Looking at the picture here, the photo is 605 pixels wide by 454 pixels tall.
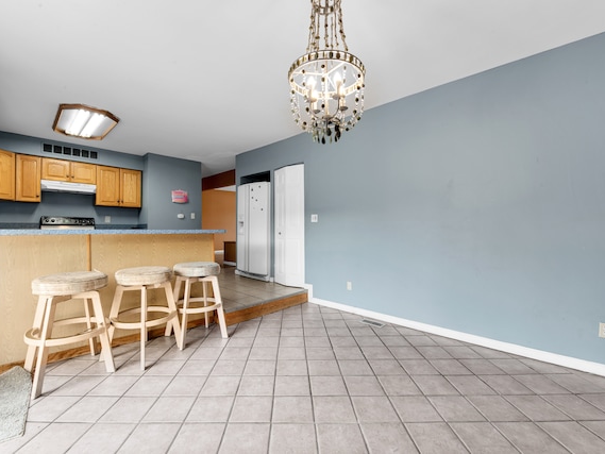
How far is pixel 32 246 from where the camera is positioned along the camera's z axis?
2.04m

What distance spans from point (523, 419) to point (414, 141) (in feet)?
8.25

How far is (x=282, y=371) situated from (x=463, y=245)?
2.06 m

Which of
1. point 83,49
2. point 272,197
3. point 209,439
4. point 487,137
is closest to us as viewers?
point 209,439

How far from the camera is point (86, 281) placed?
5.97 feet

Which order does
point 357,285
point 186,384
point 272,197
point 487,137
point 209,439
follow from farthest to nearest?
point 272,197 > point 357,285 > point 487,137 > point 186,384 > point 209,439

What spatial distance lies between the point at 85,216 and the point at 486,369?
19.9 ft

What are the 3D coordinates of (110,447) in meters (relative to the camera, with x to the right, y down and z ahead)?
(-0.92, 1.05, 1.33)

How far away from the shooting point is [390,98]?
3246mm

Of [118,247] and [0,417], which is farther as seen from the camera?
[118,247]

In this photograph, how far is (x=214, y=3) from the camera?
183 centimetres

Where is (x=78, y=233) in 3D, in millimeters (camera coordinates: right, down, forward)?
(-1693, 48, 2095)

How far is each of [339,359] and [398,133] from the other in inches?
97.2

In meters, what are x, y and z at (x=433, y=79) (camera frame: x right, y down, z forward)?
(1.28, -1.46, 2.83)

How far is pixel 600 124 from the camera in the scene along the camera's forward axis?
7.25 ft

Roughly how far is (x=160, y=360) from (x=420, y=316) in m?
2.52

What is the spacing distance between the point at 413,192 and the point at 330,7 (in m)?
2.02

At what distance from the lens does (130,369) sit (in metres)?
2.07

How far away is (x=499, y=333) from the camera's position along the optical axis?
2.59 m

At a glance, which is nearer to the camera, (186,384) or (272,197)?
(186,384)

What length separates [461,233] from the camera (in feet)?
9.23

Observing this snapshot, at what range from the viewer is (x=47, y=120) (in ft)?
12.0
